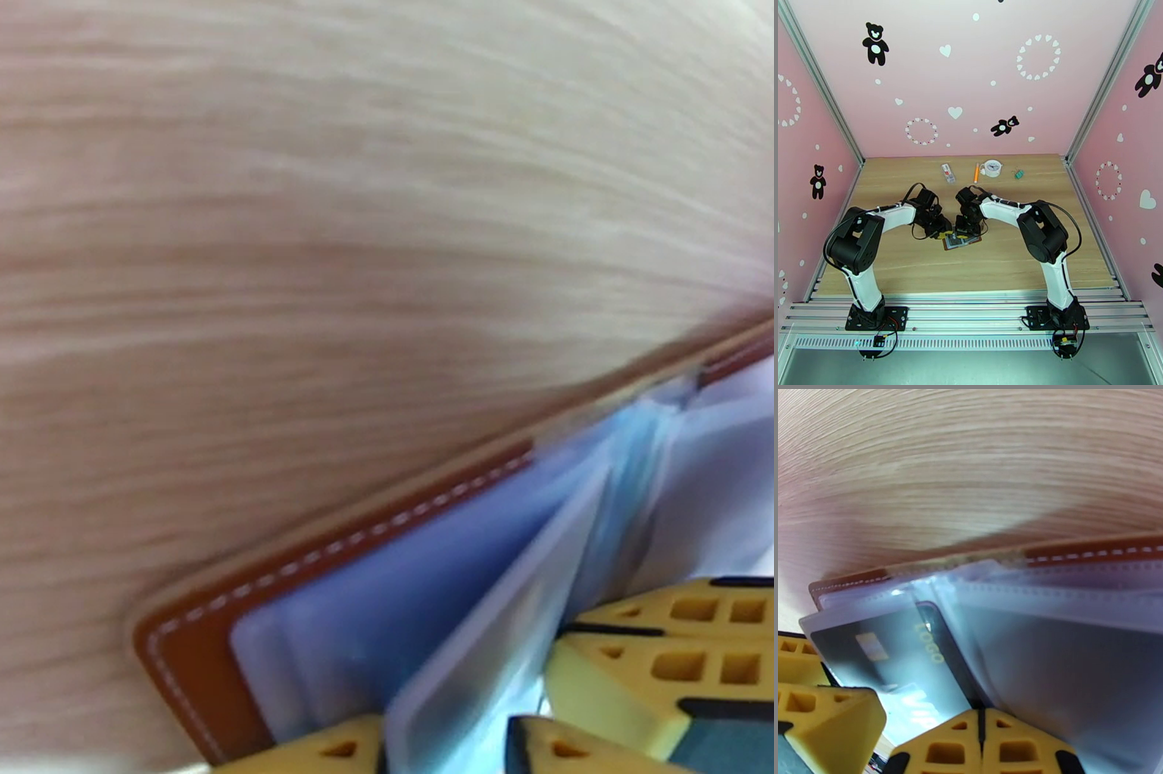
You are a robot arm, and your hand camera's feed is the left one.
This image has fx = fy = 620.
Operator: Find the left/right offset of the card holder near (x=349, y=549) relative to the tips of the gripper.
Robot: Something like 0.5 inches to the left.
